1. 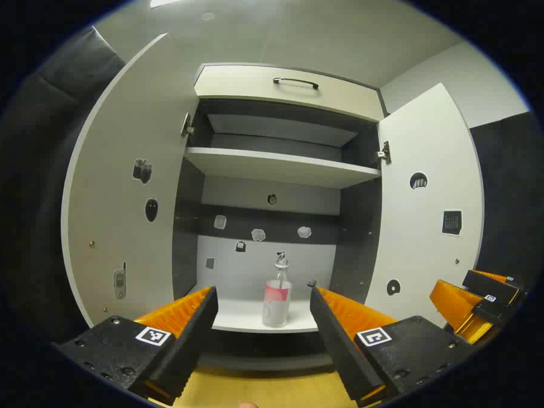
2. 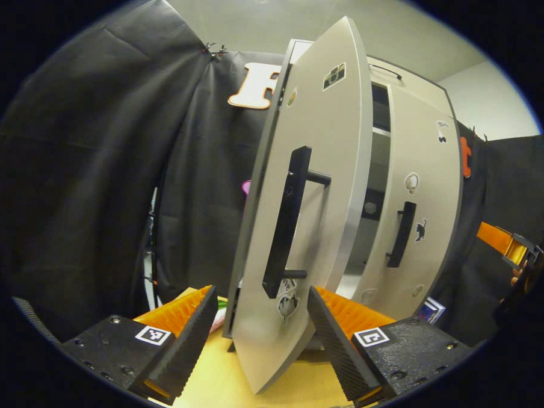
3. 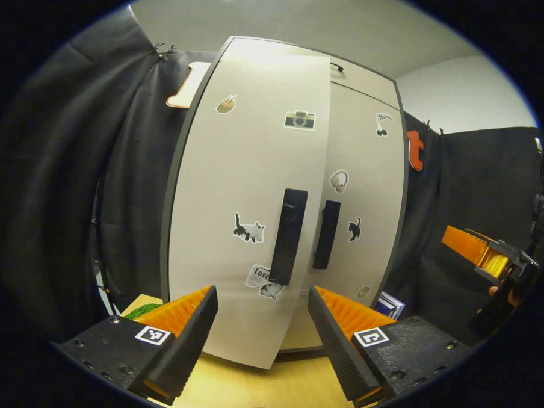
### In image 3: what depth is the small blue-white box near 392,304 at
331 millimetres.

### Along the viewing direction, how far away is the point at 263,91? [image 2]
666 millimetres.

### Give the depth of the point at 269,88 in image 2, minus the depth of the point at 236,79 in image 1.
291 millimetres.

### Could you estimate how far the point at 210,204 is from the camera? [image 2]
700 millimetres.

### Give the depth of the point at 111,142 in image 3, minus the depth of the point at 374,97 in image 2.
78 millimetres.

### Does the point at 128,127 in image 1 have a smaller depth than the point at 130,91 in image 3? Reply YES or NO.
YES.

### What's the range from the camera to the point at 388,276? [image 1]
316 millimetres.

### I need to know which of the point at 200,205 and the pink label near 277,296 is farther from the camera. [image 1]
The point at 200,205.

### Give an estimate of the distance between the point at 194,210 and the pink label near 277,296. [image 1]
352 millimetres.

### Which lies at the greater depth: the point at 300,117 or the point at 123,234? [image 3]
The point at 123,234.

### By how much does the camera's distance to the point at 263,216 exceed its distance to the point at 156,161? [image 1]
351 millimetres.

